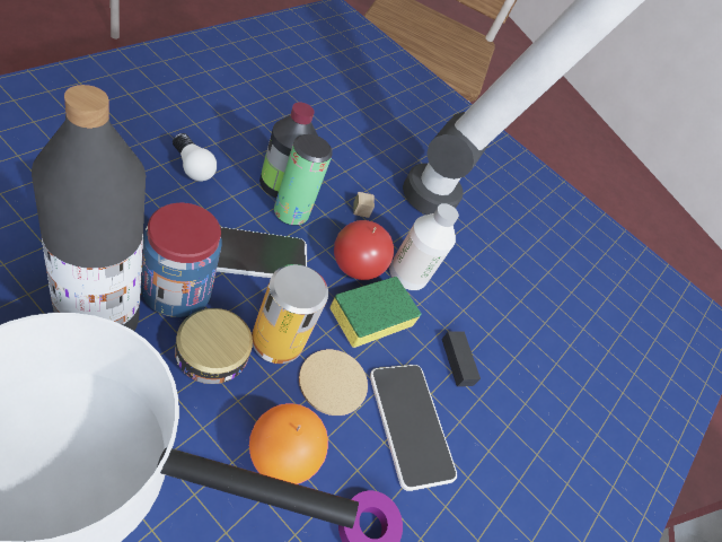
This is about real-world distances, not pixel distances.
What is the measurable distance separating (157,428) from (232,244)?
0.27 metres

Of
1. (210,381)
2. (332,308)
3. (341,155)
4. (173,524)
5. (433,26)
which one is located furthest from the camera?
(433,26)

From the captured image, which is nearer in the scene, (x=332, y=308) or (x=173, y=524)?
(x=173, y=524)

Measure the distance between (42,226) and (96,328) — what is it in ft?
0.35

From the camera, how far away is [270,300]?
620mm

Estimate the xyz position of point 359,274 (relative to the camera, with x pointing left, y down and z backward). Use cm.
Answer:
(0.2, 0.5, -78.1)

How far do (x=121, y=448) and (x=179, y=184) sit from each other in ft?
1.26

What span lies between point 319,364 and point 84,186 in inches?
14.10

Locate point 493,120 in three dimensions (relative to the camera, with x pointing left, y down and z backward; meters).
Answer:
(-0.187, -0.212, -0.810)

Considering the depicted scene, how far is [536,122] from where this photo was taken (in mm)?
2711

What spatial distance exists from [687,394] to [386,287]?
51.4cm

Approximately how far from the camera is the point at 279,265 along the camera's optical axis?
77.9 centimetres

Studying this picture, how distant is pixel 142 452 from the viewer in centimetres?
58.7

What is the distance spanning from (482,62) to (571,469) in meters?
1.51

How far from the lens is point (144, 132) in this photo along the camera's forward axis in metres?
0.86

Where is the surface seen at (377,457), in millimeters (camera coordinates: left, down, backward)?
(-19, 217, -669)

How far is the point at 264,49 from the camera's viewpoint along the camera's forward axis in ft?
3.55

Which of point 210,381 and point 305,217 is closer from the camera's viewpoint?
point 210,381

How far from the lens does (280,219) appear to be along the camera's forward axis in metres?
0.83

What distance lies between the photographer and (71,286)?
54.4 cm

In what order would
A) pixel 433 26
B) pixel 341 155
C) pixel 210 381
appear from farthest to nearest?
1. pixel 433 26
2. pixel 341 155
3. pixel 210 381

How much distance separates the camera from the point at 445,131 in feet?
2.81
